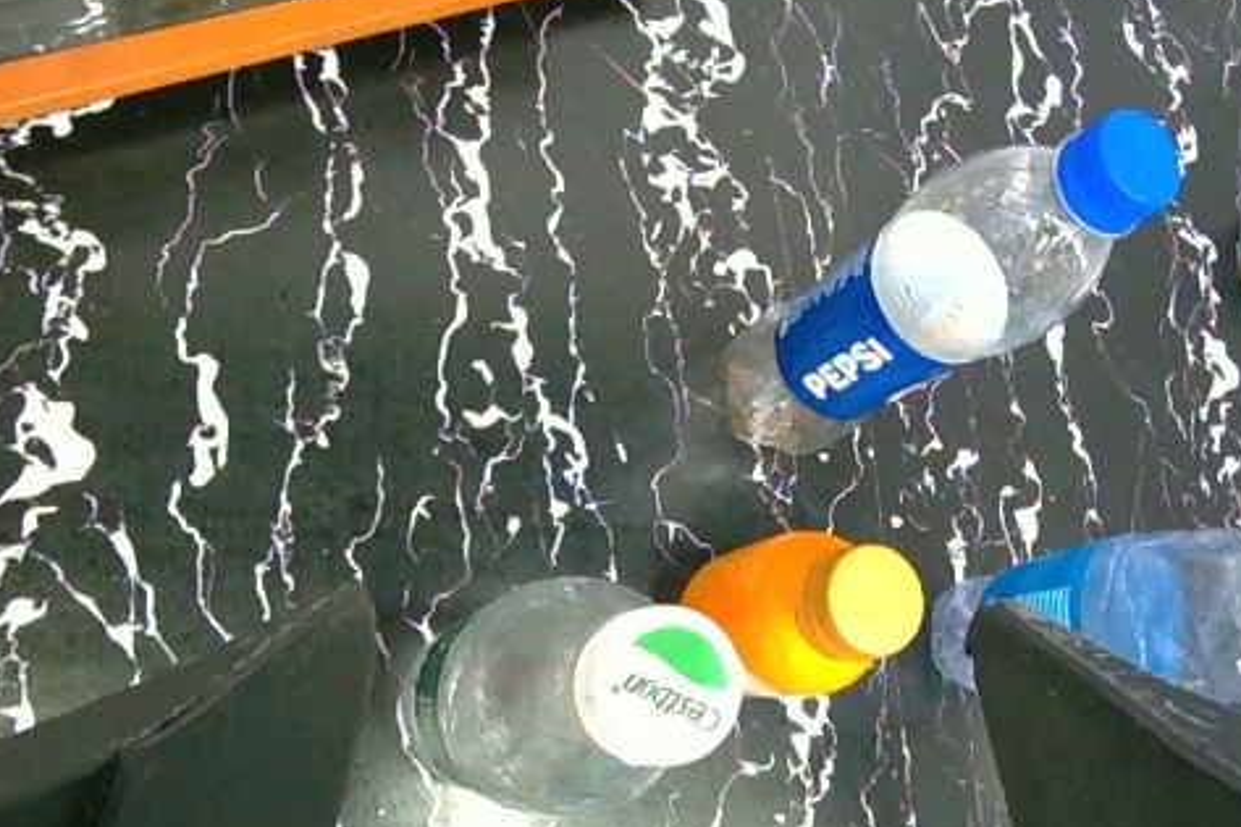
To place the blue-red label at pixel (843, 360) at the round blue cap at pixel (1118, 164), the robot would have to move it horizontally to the right in the image.
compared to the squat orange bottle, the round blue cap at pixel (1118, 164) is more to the right in this shot.
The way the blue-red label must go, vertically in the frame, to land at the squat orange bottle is down.
